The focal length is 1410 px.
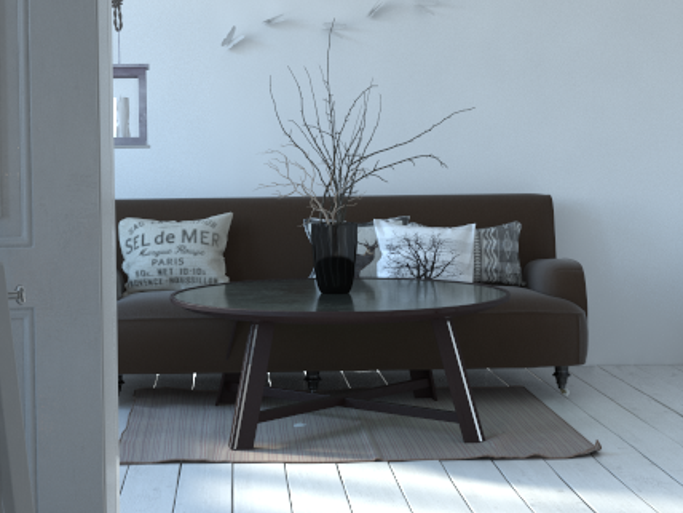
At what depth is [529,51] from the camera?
676 centimetres

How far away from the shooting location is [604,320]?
688 centimetres

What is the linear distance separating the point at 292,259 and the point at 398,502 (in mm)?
2319

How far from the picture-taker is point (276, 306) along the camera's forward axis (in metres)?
5.05

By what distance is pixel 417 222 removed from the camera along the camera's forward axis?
21.4 feet

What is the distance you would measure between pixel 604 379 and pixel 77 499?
4.18 meters

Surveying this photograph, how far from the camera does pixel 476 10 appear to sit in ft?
22.1

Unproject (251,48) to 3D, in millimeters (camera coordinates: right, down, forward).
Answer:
(-427, -983, 6652)

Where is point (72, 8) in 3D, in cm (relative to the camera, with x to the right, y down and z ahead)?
(-50, -46, 259)

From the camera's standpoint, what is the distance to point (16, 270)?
8.53ft

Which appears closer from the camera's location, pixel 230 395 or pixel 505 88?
pixel 230 395

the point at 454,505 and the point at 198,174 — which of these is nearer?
the point at 454,505

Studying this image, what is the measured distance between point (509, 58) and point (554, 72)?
0.22 meters

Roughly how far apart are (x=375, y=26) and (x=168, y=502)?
3.11 metres

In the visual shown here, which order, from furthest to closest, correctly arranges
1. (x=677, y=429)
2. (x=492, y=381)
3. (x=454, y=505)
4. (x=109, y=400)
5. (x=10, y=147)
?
(x=492, y=381), (x=677, y=429), (x=454, y=505), (x=109, y=400), (x=10, y=147)

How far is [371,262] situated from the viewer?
20.5 feet

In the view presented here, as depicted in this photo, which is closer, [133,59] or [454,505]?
[454,505]

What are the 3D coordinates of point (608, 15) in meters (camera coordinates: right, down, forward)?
(1.27, -1.15, 6.77)

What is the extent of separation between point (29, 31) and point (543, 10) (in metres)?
4.51

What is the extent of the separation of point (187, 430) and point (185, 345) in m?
0.52

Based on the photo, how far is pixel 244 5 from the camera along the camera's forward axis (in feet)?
21.8

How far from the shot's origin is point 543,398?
6.00m

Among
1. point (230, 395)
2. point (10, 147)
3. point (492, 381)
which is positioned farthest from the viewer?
point (492, 381)
